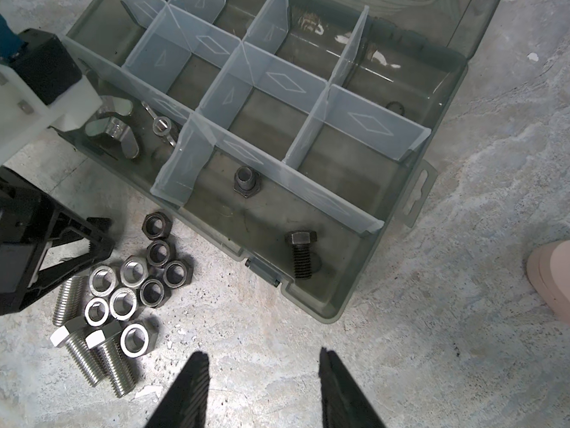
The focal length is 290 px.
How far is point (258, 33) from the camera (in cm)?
22.7
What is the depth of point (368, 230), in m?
0.201
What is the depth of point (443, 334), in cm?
21.0
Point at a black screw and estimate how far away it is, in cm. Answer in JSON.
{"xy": [299, 238], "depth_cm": 21.2}
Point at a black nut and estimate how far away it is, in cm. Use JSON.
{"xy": [156, 225], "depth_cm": 25.2}
